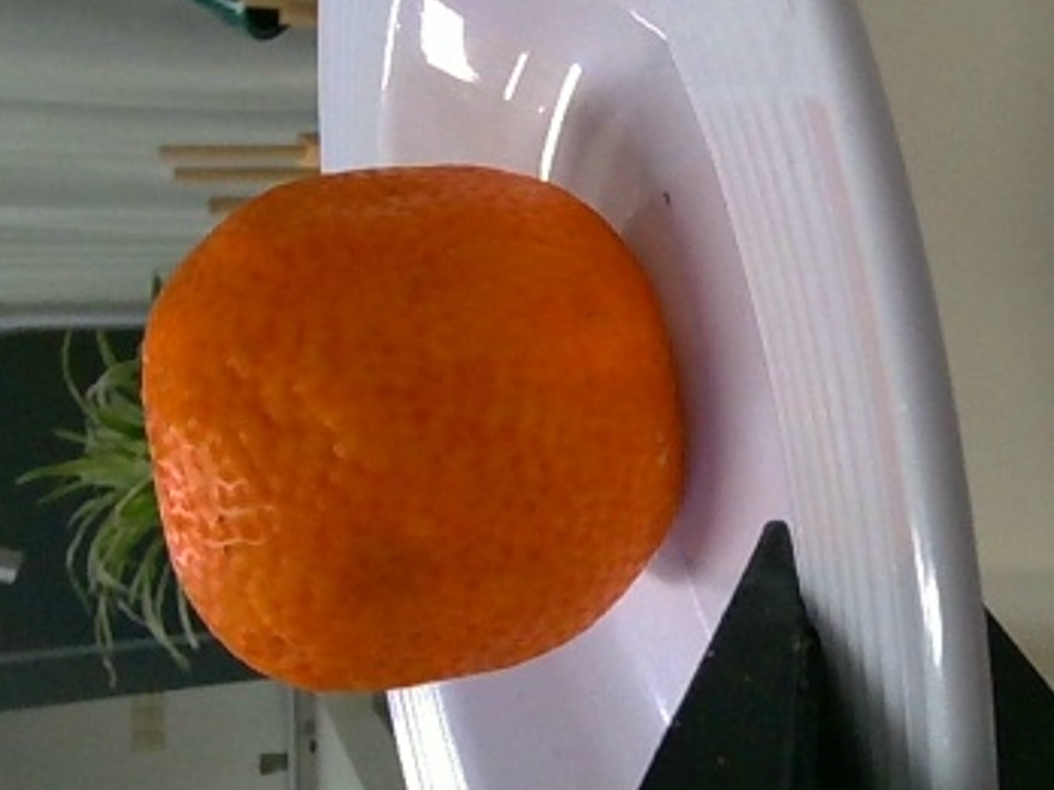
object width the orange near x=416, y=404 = 6.2cm
